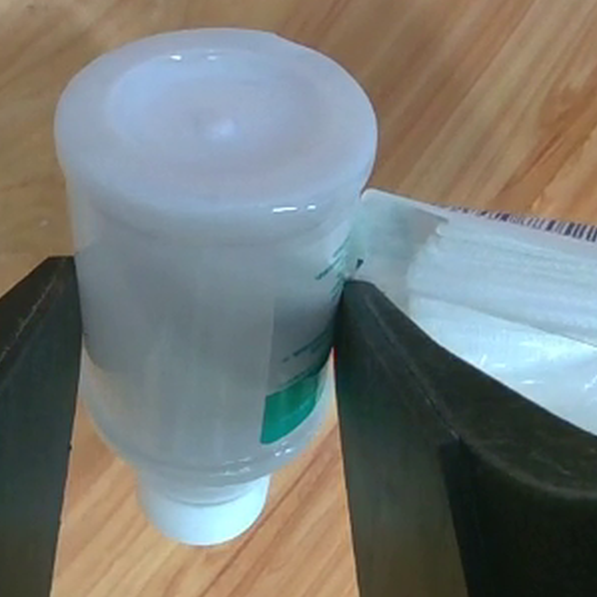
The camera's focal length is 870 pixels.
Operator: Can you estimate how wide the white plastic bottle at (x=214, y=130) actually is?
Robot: 3.8 centimetres
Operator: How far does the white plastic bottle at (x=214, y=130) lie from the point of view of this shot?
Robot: 12.1 centimetres
